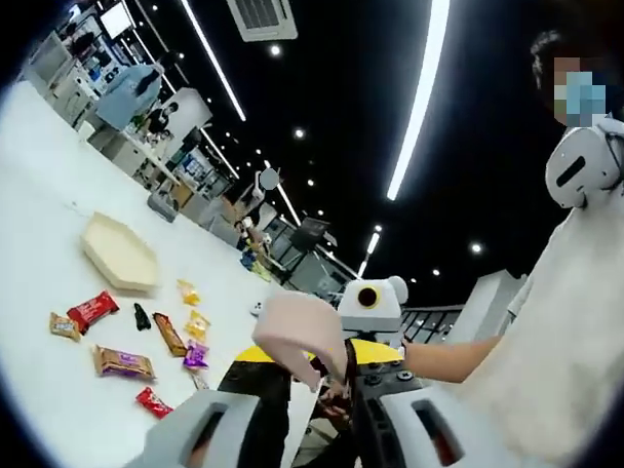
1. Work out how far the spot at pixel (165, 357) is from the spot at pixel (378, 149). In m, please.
2.95
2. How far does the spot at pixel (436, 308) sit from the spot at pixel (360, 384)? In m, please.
5.84
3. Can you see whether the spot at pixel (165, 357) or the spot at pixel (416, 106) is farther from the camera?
spot at pixel (416, 106)
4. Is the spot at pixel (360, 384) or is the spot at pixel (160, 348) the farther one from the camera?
spot at pixel (160, 348)
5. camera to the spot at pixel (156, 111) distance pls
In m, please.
2.61
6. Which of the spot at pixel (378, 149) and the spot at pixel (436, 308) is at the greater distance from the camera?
spot at pixel (436, 308)
